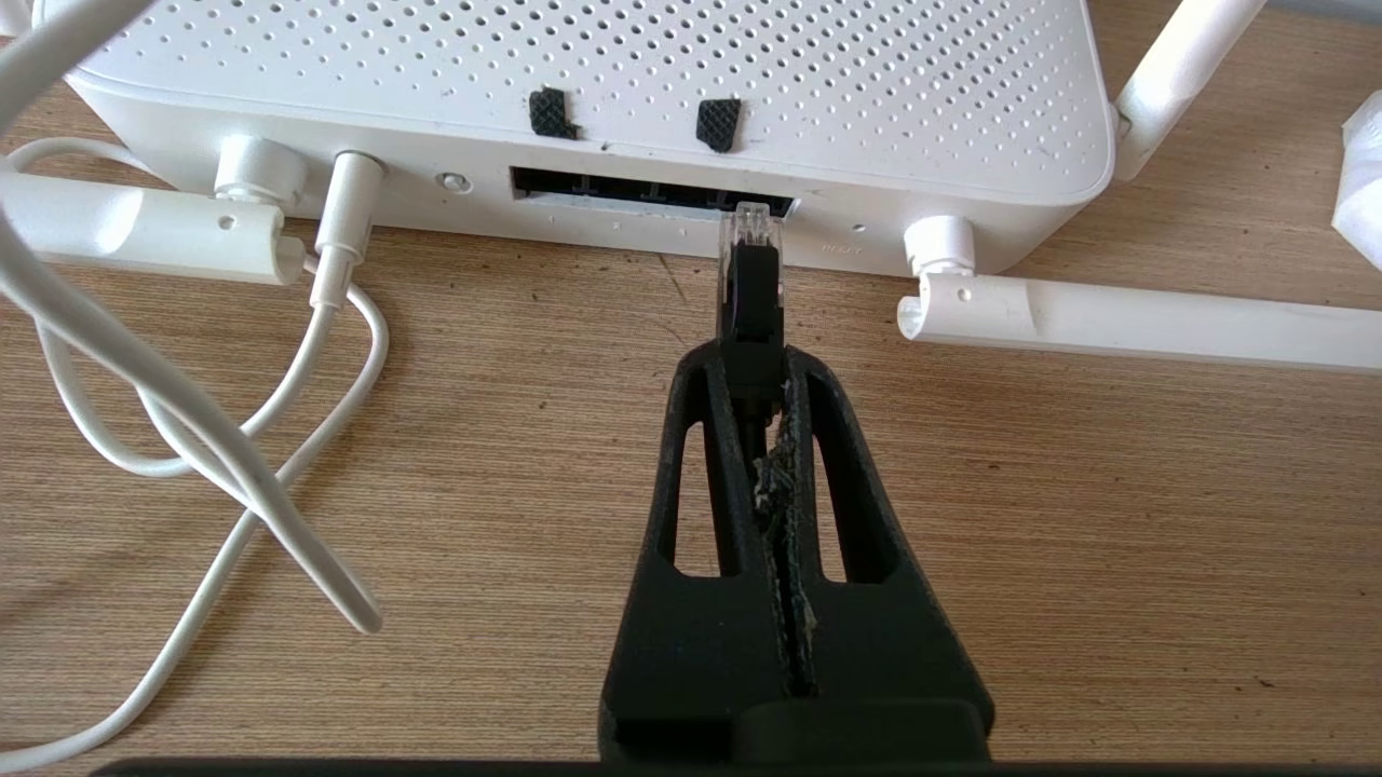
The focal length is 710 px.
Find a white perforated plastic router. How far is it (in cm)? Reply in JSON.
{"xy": [929, 109], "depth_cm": 15.1}
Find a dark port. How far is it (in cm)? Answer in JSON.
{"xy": [534, 181], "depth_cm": 15.3}
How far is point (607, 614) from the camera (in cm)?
14.3
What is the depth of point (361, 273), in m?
0.160
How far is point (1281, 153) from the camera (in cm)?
21.8
